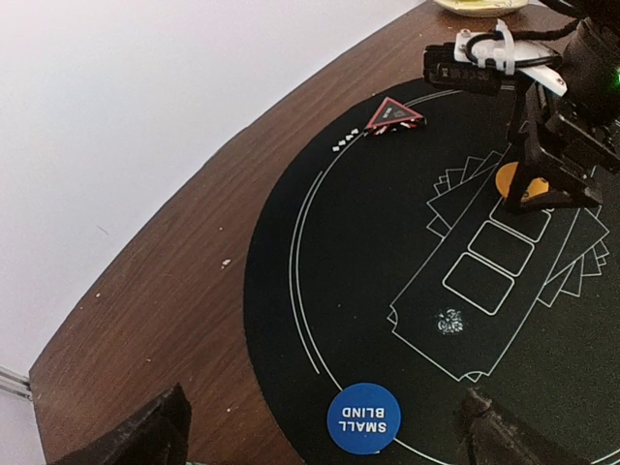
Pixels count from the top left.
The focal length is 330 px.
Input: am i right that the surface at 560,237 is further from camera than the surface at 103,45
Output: No
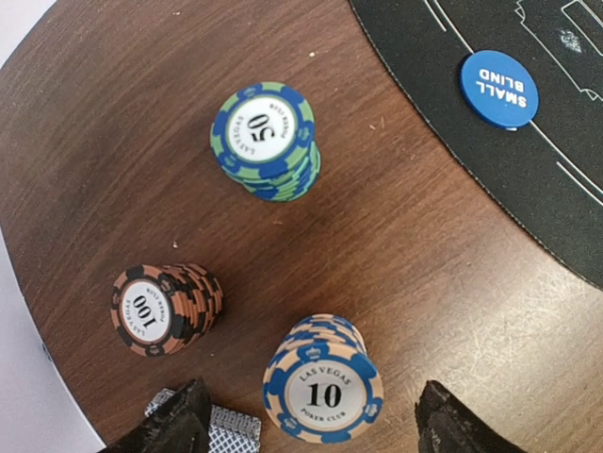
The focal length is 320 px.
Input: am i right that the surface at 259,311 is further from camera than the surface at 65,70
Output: No
